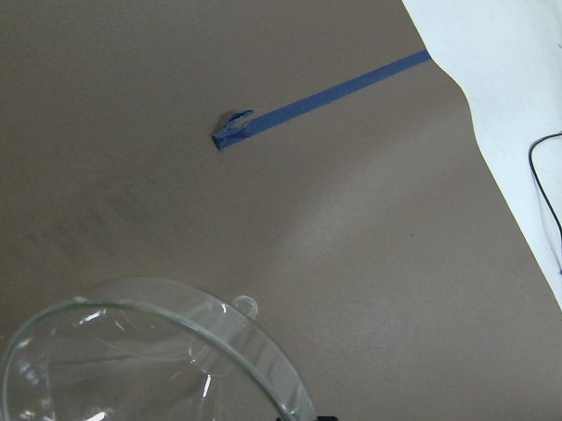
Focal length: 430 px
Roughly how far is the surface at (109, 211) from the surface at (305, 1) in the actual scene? About 211 mm
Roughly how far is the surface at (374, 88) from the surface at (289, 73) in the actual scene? About 74 mm
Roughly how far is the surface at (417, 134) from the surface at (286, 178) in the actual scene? About 127 mm
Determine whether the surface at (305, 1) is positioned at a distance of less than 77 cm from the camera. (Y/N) Y
